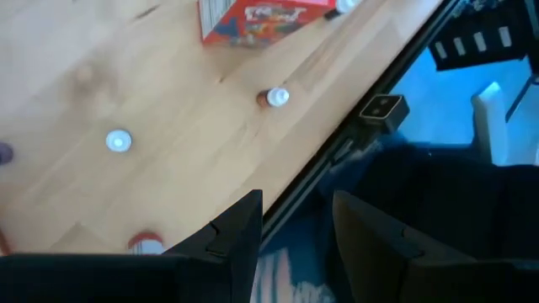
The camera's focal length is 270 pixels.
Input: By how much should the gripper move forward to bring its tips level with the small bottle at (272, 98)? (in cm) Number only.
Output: 18.5
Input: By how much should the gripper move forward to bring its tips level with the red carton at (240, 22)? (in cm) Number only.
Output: 13.7
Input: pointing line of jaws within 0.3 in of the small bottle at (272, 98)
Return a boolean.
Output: false
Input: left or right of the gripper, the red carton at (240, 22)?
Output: left
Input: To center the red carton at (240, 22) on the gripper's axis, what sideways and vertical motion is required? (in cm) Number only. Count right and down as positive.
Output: [-3.5, -8.0]
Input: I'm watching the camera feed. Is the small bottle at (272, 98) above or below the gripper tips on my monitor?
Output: above
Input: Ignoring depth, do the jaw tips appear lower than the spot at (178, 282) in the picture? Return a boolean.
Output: false
